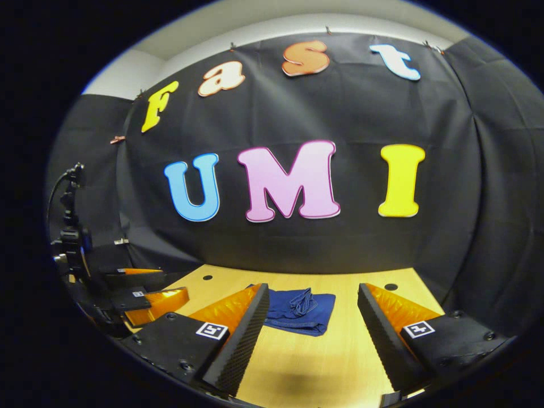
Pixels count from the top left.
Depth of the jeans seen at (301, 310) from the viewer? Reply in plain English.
That's 490 mm.

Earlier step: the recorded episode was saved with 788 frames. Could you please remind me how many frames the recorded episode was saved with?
788 frames

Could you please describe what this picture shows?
A fisheye view shows two black and orange gripper fingers over a light wooden table with a folded dark blue cloth item on it, in front of a black curtain with colourful letters.

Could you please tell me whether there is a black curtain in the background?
Yes, a black curtain hangs in the background.

